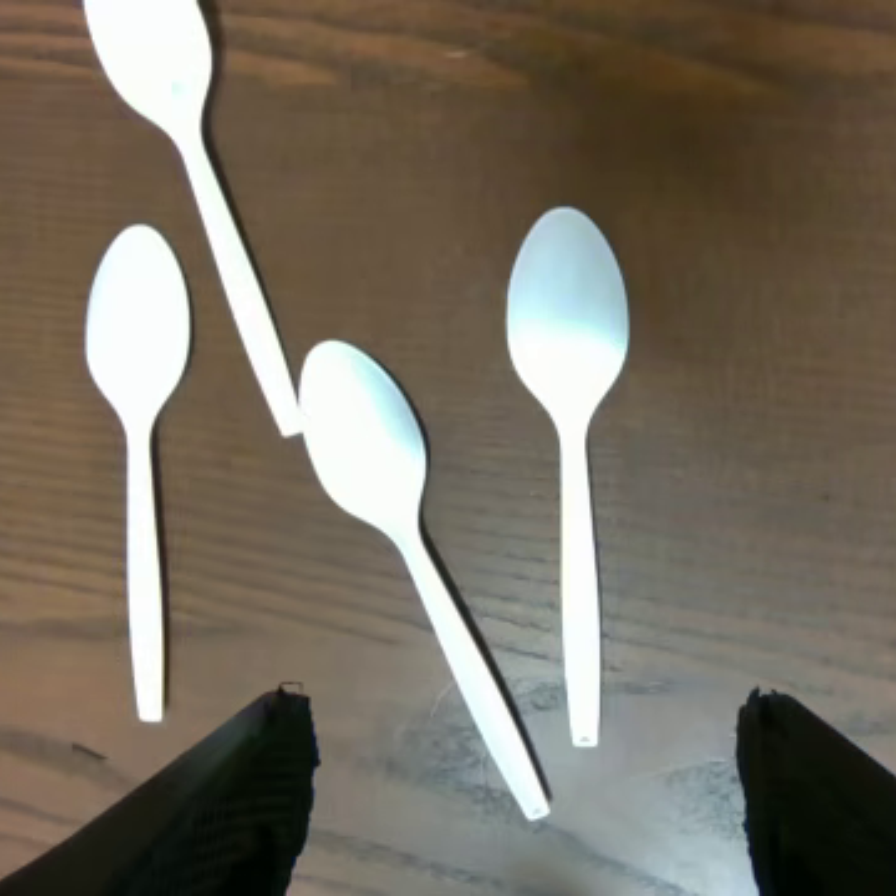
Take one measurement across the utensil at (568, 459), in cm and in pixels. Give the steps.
Physical span ≈ 15.8 cm
Opposite edges: (568, 210), (568, 708)
Span in pixels = 708 − 210 = 498 px
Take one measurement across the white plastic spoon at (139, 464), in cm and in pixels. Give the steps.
Physical span ≈ 16.8 cm
Opposite edges: (139, 227), (139, 715)
Span in pixels = 715 − 227 = 488 px
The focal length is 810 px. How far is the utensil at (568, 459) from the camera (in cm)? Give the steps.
Depth = focal length × physical span ÷ span in pixels = 810 × 15.8 ÷ 498 = 25.7 cm
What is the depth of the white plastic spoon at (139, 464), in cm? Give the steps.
Depth = focal length × physical span ÷ span in pixels = 810 × 16.8 ÷ 488 = 27.9 cm
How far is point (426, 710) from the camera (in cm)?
26.8
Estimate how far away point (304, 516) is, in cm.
26.9
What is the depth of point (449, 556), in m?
0.263
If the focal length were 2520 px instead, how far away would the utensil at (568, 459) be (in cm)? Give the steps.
Depth = focal length × physical span ÷ span in pixels = 2520 × 15.8 ÷ 498 = 80.0 cm
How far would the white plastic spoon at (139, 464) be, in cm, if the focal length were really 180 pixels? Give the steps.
Depth = focal length × physical span ÷ span in pixels = 180 × 16.8 ÷ 488 = 6.2 cm
